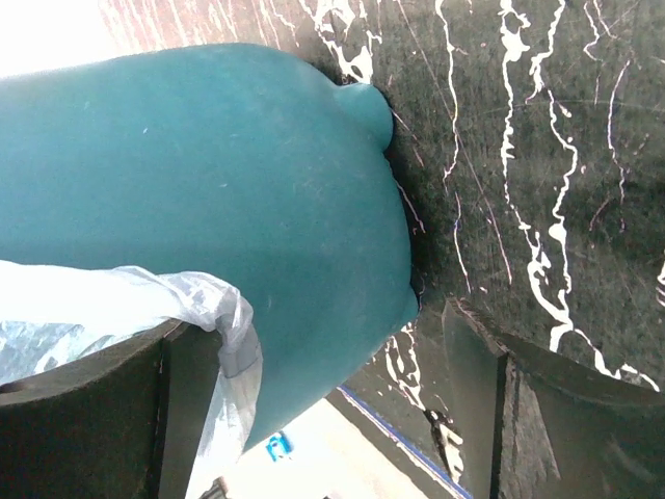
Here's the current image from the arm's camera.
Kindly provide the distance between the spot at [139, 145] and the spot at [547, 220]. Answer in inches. 6.0 inches
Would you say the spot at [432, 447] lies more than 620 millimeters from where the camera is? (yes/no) no
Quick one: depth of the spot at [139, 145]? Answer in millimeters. 162 millimeters
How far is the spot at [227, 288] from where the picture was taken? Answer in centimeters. 13.9 centimeters
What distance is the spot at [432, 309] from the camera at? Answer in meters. 0.262 meters
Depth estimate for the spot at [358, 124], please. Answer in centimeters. 21.1 centimeters
